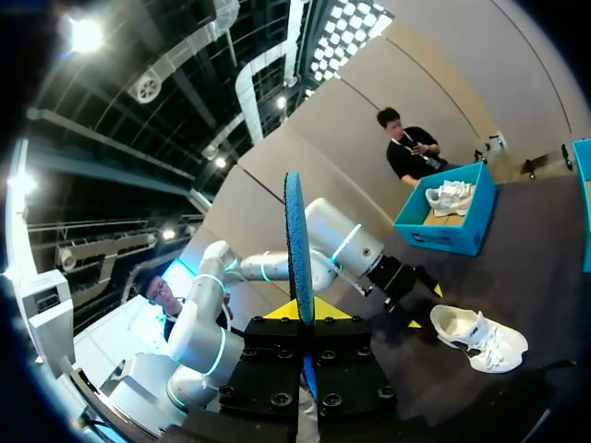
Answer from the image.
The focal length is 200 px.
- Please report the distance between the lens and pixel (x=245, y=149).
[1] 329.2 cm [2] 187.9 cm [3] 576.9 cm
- [3] 576.9 cm
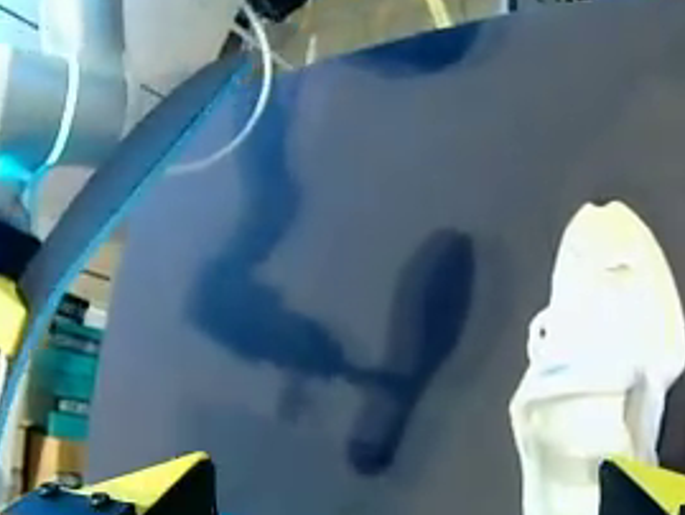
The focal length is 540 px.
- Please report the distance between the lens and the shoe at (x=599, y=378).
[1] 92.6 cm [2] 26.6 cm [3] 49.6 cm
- [2] 26.6 cm
